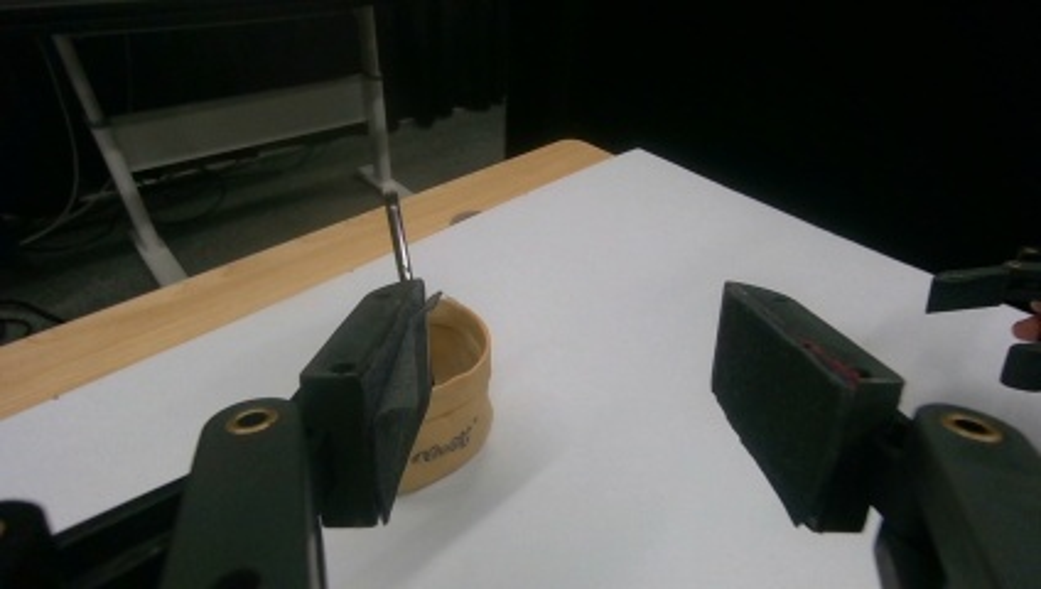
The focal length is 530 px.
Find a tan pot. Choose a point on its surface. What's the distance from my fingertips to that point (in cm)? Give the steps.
Where the fingertips would meet: pixel (569, 325), depth: about 11.2 cm
Tan pot: pixel (457, 423), depth: about 26.8 cm
Forward = object depth - fingertip depth = 26.8 - 11.2 = 15.6 cm
Right of the fingertips: about -4.1 cm
Down from the fingertips: about 5.9 cm
Straight-line distance = sqrt(forward^2 + right^2 + down^2) = sqrt(15.6^2 + (-4.1)^2 + 5.9^2) = 17.2 cm
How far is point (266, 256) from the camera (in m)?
0.470
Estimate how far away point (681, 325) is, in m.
0.410
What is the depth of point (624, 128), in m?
1.026
